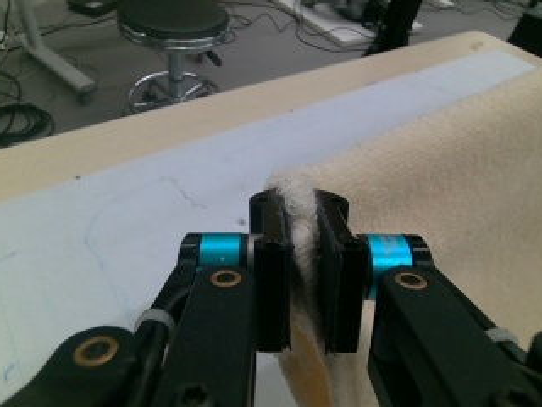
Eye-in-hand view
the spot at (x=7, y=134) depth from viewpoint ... 119.9 centimetres
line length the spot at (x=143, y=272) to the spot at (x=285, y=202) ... 14.9 centimetres
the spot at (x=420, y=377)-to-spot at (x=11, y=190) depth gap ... 20.0 centimetres
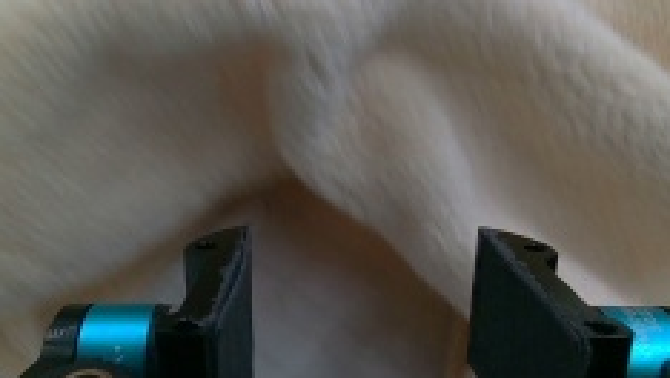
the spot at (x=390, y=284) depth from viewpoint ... 17.7 centimetres
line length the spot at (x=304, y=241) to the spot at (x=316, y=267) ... 0.9 centimetres
